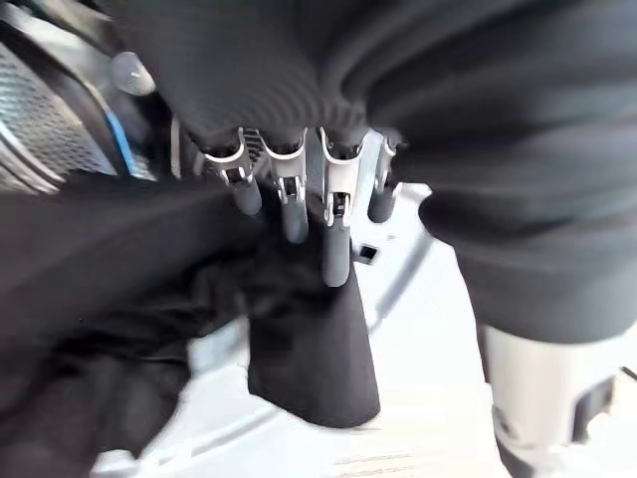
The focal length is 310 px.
### Is pixel <208, 66> more in the foreground than pixel <225, 293>? True or false?
true

### What's the as-the-crow-flies distance from pixel <112, 115> to pixel <338, 301>?
143 mm

### How much distance lies between pixel <87, 377> and pixel <327, 209>, point to point?
164 mm

### Let me know whether pixel <338, 301> is farther from the camera than 200 mm. True or false?
false

